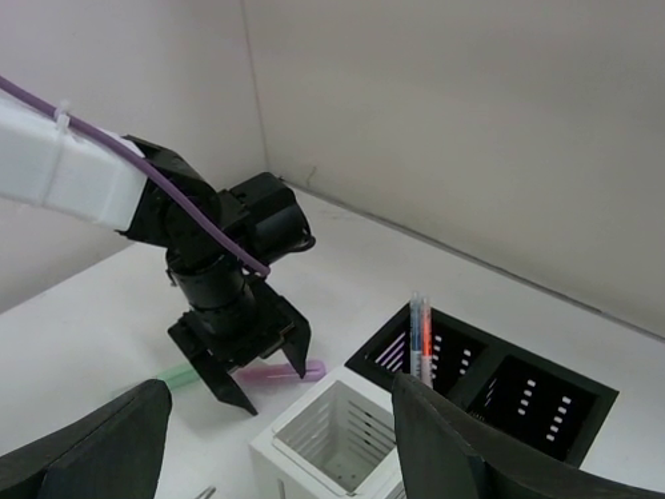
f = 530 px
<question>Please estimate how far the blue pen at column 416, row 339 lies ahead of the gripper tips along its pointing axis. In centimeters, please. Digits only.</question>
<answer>20.9</answer>
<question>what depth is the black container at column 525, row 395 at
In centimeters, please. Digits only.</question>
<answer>45.4</answer>
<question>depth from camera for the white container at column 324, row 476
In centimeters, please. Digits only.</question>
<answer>36.4</answer>
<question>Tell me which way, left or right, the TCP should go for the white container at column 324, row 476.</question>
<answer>right</answer>
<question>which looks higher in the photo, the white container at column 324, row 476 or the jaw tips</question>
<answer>the jaw tips</answer>
